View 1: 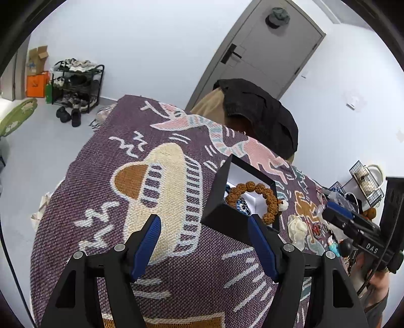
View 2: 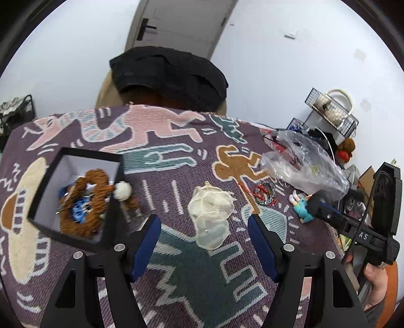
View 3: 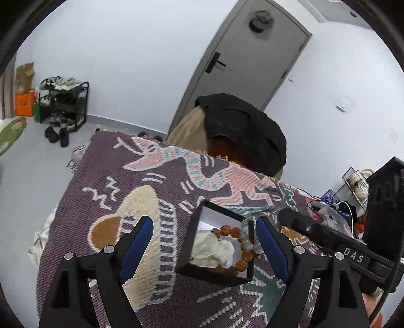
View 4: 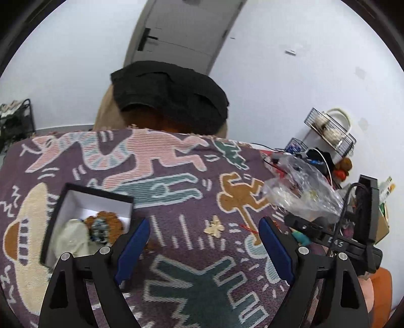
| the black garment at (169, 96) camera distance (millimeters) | 494 |
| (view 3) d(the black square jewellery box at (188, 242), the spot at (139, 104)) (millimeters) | 1582 |
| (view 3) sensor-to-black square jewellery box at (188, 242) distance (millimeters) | 199 |
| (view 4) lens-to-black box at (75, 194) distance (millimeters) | 161 |
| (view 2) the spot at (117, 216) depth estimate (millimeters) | 173 |
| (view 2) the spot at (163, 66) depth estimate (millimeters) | 439 |
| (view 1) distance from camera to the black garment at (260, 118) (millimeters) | 608 |
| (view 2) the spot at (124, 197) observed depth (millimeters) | 143 |
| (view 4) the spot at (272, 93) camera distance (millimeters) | 875 |
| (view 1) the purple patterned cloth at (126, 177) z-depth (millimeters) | 206 |
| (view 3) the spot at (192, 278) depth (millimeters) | 204 |
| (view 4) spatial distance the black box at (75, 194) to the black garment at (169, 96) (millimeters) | 458 |
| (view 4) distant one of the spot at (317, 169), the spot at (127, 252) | spot at (317, 169) |
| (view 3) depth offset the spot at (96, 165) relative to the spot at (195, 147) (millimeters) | -307 |
